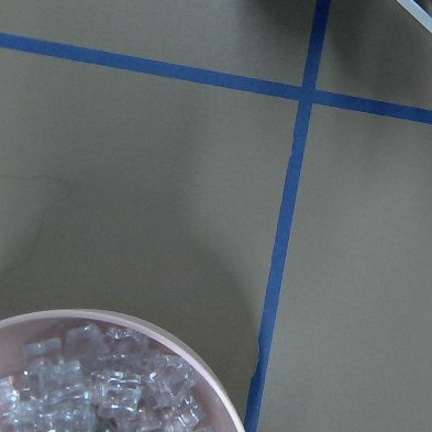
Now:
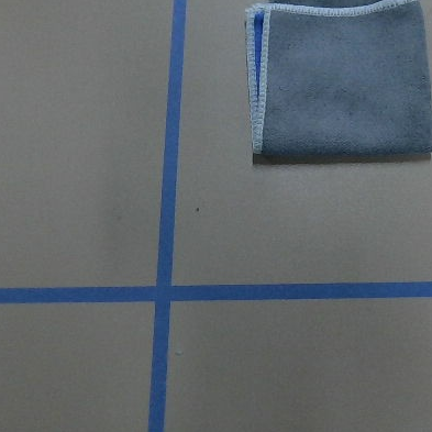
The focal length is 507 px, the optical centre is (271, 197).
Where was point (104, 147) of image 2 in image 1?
out of view
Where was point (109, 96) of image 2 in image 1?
out of view
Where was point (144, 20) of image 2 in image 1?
out of view
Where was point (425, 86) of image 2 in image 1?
out of view
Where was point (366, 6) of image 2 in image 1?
out of view
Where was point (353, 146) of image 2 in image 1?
out of view
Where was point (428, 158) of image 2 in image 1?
out of view
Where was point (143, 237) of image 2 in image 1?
out of view
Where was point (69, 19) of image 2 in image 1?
out of view
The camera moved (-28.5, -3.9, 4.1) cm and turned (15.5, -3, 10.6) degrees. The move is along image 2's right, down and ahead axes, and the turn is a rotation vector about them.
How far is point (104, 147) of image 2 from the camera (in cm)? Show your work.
Match in image 1: out of view, so can't triangulate
Depth ≈ 37.0 cm
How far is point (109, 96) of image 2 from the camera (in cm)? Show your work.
Match in image 1: out of view, so can't triangulate
Depth ≈ 38.1 cm
